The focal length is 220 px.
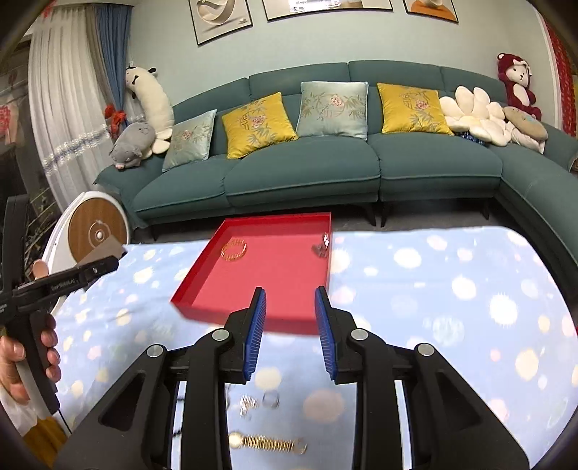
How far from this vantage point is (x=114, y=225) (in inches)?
41.76

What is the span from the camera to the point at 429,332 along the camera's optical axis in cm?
23.7

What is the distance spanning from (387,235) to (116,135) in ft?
6.55

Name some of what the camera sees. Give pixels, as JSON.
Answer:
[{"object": "gold watch", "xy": [267, 443]}]

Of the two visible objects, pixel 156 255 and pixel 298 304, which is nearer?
pixel 298 304

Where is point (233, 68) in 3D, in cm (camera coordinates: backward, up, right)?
(-131.9, 127.1, -42.5)

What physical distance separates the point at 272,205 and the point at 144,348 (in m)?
0.83

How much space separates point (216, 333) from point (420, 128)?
4.259 feet

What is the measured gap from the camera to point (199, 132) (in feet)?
4.20

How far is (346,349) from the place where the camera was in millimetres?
72

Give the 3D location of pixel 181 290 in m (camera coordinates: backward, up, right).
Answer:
(-0.339, -0.096, -0.183)

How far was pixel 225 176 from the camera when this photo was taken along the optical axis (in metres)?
1.02

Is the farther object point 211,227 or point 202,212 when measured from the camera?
point 211,227

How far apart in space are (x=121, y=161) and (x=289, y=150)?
1.07 meters

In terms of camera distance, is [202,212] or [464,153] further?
[202,212]

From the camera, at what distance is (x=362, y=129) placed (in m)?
1.09

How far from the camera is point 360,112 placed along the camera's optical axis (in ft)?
3.49

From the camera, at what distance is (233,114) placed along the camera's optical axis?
49.63 inches
